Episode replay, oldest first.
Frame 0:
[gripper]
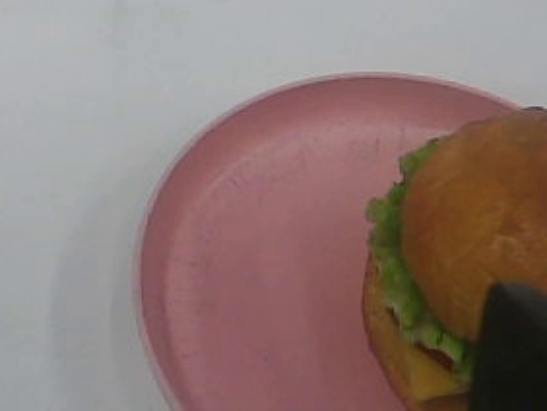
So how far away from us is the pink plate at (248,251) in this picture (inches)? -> 16.0
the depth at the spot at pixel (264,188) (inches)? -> 16.6
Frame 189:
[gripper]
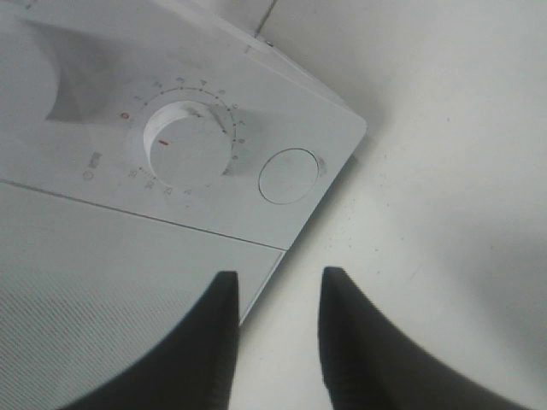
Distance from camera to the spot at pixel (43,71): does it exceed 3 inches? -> Yes.
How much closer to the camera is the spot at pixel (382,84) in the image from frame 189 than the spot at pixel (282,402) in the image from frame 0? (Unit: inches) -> 4.0
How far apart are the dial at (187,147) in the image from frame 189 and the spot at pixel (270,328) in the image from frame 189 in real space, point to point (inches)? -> 6.0
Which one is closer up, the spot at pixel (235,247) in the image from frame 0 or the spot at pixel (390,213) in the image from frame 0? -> spot at pixel (390,213) in the image from frame 0
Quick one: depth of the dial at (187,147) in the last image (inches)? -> 7.3
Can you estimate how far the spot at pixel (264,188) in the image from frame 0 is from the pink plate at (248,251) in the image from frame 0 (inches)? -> 1.2
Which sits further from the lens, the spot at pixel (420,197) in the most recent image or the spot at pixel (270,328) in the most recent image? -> spot at pixel (270,328) in the most recent image
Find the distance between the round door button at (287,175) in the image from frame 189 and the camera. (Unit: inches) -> 9.2
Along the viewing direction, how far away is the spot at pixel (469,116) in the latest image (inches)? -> 8.3
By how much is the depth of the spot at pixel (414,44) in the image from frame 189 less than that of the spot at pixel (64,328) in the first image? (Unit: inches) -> 5.8
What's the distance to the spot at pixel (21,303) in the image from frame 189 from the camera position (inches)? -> 8.5
